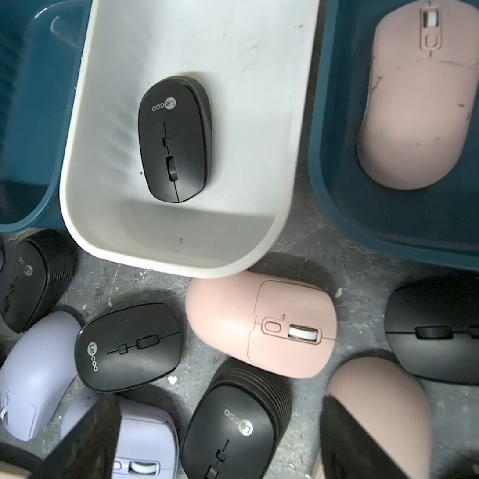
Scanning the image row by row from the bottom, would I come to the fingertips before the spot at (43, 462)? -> no
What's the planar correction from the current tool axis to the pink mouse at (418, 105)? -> right 4.3 inches, then up 3.0 inches
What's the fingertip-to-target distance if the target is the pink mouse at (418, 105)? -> 7.1 inches
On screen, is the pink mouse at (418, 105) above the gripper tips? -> yes
